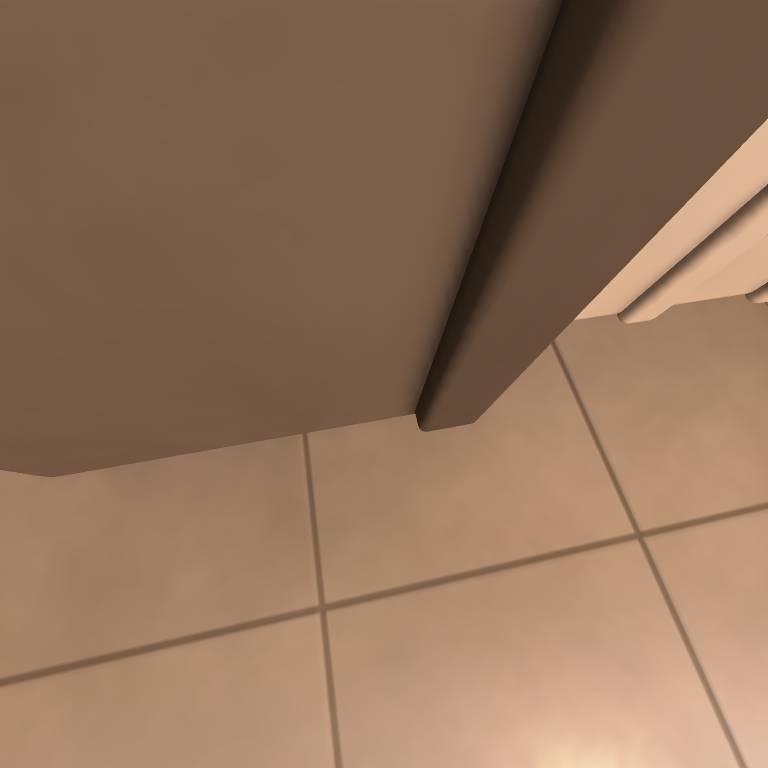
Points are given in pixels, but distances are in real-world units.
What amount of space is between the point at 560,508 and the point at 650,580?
0.454 feet

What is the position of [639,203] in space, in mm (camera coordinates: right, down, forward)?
(104, -74, 136)

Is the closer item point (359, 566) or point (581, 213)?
point (581, 213)

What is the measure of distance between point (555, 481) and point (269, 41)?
1.817 ft

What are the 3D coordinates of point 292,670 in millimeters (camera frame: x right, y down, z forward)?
(-110, 345, 401)

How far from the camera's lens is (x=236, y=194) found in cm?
13.2

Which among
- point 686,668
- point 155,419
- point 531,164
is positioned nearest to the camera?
point 531,164

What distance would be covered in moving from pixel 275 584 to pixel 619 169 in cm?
51.6

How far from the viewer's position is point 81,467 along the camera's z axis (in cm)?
39.2

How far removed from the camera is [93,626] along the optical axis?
0.412 meters

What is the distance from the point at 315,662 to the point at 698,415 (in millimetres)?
681

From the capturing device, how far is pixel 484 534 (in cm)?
46.7

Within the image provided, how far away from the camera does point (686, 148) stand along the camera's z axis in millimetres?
117

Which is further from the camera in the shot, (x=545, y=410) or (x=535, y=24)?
(x=545, y=410)

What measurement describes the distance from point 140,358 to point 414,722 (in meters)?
0.482

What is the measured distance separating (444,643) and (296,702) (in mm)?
186

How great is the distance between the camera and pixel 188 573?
0.438 m

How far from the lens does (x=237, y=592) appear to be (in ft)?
1.414

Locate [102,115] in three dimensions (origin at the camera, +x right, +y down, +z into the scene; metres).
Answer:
(-0.086, -0.082, 0.102)

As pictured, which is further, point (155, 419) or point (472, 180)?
point (155, 419)

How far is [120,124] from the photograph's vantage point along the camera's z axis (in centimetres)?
10.5

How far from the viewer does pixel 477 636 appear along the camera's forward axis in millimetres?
420

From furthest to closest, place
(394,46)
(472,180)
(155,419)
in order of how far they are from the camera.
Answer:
1. (155,419)
2. (472,180)
3. (394,46)
